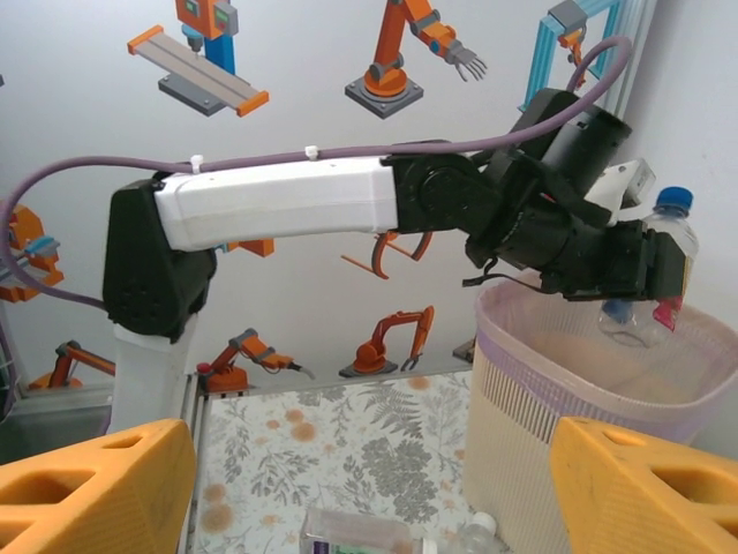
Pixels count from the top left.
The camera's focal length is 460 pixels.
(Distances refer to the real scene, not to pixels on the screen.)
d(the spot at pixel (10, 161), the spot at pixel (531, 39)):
791 mm.
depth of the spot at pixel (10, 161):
627 mm.
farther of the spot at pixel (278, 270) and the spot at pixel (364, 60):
The spot at pixel (278, 270).
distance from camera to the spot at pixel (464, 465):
637 mm.
